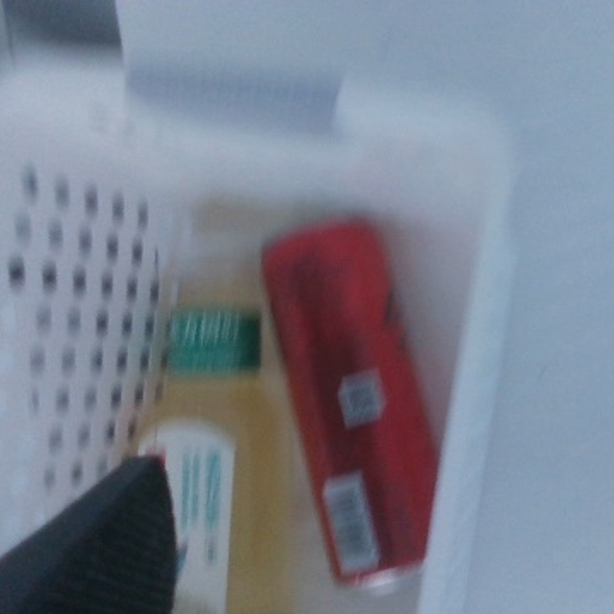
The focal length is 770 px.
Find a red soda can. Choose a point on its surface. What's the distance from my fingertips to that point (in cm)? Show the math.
Where the fingertips would meet: at (417, 508), depth ≈ 11.9 cm
Red soda can: at (355, 401), depth ≈ 32.6 cm
Ahead = object depth - fingertip depth = 32.6 - 11.9 = 20.7 cm
Right of the fingertips ≈ -1.9 cm
Down from the fingertips ≈ 0.9 cm
Straight-line distance = sqrt(ahead^2 + right^2 + down^2) = sqrt(20.7^2 + (-1.9)^2 + 0.9^2) = 20.8 cm
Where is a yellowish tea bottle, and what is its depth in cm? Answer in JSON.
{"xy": [210, 469], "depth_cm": 32.5}
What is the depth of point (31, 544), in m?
0.090
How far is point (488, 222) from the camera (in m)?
0.231
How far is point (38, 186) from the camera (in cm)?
29.5
